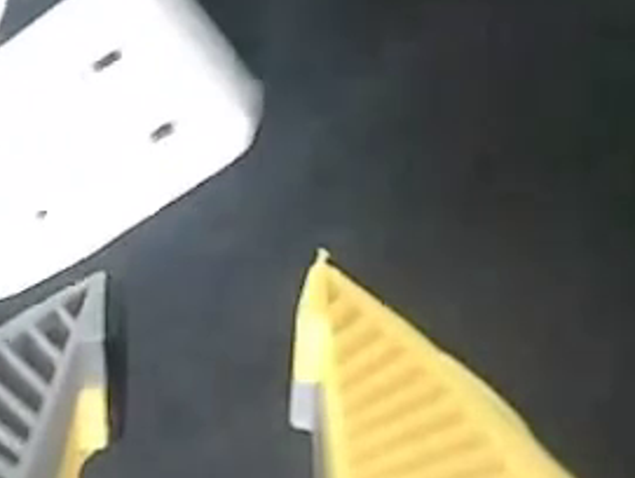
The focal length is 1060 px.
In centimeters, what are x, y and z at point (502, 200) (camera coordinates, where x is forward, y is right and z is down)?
(16.9, 2.9, -0.6)

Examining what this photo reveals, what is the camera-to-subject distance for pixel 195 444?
188 millimetres

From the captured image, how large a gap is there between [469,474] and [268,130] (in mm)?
77

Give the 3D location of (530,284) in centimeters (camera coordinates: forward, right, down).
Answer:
(17.5, 3.4, 0.7)

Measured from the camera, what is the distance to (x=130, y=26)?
144mm

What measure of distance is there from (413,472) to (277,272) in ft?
0.249

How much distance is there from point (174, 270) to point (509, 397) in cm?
5.9

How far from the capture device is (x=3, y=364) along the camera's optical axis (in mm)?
110

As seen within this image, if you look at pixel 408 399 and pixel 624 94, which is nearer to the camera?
pixel 408 399

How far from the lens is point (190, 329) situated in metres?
0.179

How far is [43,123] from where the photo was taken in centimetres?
15.0

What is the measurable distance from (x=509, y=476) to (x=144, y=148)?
7.3cm

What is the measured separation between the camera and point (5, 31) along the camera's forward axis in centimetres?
15.7

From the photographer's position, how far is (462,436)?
0.106 m

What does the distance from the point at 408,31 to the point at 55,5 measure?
0.053 metres

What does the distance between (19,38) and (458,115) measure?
0.219 ft

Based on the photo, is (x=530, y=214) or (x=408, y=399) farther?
(x=530, y=214)

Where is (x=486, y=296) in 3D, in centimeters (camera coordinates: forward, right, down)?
(17.6, 2.7, 0.9)

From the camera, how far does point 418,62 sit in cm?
16.0

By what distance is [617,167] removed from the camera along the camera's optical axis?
167 mm
